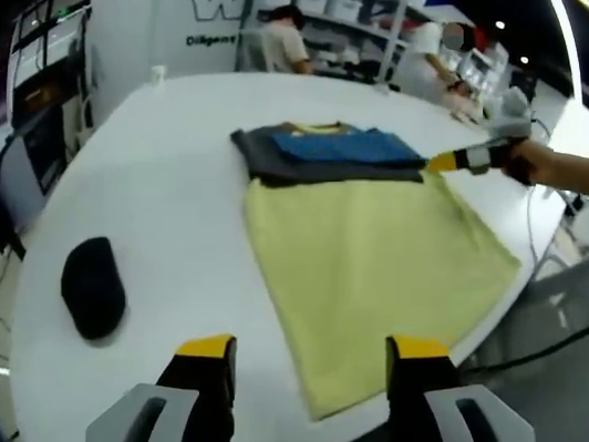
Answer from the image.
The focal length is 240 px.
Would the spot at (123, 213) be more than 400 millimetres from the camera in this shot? no
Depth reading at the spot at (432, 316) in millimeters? 214
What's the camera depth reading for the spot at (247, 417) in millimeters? 126
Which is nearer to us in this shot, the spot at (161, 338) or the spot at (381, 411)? spot at (381, 411)
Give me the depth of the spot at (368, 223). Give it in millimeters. 320
